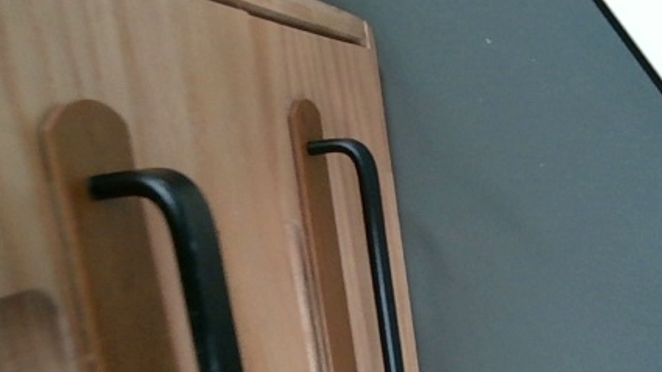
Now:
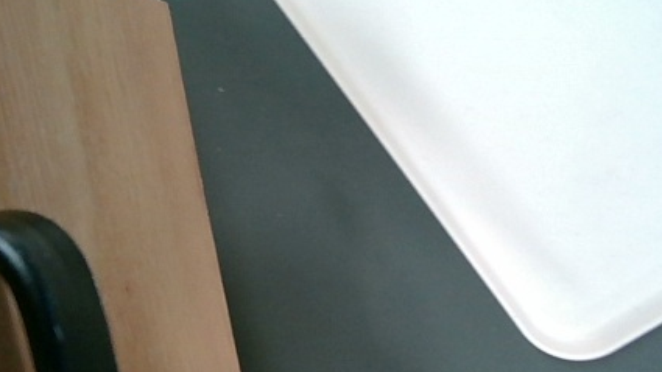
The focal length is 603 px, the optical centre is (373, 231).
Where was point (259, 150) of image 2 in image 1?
[524, 101]
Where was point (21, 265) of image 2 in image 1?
on the gripper
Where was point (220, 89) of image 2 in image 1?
[487, 40]
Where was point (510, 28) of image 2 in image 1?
out of view
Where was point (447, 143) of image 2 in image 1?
out of view
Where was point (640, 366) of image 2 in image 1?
out of view
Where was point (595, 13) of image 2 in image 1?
out of view
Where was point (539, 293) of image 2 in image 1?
out of view
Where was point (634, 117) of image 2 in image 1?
out of view
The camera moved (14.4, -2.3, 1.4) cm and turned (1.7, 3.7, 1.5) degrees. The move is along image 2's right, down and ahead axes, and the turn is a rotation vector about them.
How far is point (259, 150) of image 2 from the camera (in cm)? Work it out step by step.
In image 1: (524, 101)
Lens distortion: small
Corrected for the turn = (524, 101) rotated by (-1.7, -3.7, -1.5) degrees = (479, 118)
Shift in x = 479 - 259 = 220 px
Pixels from centre = 479 - 373 = 106 px
Depth = (focal length × move right - pixels from centre × move ahead) / shift = (603 × 14.4 - 106 × 1.4) / 220 = (8683.2 - 148.4) / 220 = 8534.8 / 220 = 38.8 cm
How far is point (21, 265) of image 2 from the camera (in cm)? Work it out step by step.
In image 1: it moves with the camera, so can't triangulate
Depth ≈ 10.2 cm
